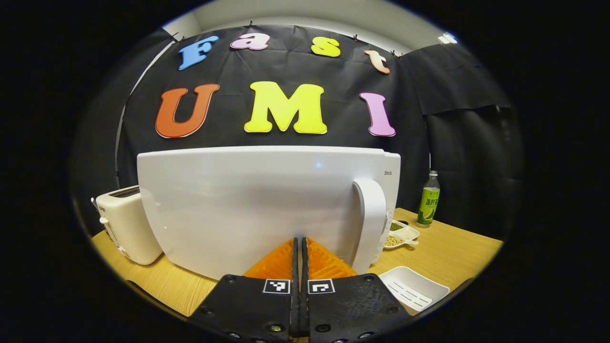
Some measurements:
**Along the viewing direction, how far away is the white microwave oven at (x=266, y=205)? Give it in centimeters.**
14.3 cm

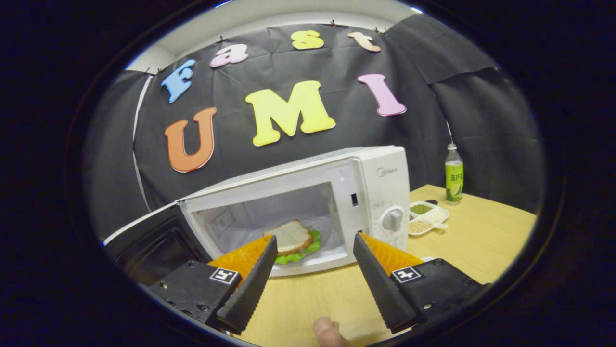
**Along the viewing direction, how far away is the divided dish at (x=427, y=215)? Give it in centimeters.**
35.3 cm

